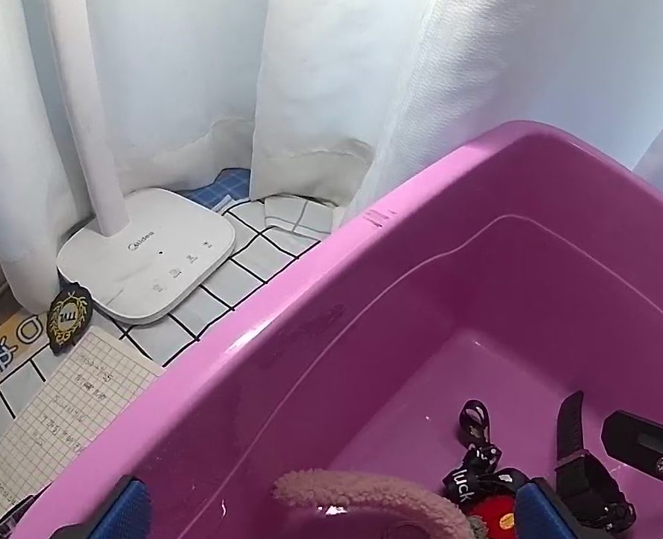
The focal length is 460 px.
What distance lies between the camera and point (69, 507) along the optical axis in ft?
0.30

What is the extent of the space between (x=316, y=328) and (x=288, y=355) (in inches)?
0.59

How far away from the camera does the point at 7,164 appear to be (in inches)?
10.24

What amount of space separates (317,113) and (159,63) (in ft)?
0.46

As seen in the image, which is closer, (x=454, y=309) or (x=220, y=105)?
(x=454, y=309)

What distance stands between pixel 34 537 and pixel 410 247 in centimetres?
17.4

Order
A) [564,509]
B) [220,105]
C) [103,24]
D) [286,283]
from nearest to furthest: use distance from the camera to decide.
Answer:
[564,509], [286,283], [103,24], [220,105]

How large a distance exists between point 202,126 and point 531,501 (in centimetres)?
42.2

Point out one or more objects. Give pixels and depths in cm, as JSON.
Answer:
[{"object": "gridded note sheet", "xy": [65, 421], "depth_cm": 28.6}, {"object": "dark badge", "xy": [69, 320], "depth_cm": 34.0}, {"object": "pink basin", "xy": [259, 331], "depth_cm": 13.5}, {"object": "black watch", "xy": [577, 466], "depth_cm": 25.1}, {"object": "fuzzy pink headband", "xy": [371, 496], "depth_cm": 21.6}]

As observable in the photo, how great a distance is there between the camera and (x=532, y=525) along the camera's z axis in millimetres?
89

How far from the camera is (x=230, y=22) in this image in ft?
1.20

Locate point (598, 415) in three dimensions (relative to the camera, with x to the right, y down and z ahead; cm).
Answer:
(21.9, 11.0, 31.7)

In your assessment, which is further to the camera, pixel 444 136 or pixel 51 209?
pixel 51 209

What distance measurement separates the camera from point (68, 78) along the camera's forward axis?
10.93 inches

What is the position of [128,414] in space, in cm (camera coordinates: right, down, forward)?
(-5.6, 3.7, 11.2)

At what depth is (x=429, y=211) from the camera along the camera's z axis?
193 mm

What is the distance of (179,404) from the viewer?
11.6cm

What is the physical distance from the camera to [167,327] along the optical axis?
0.35m
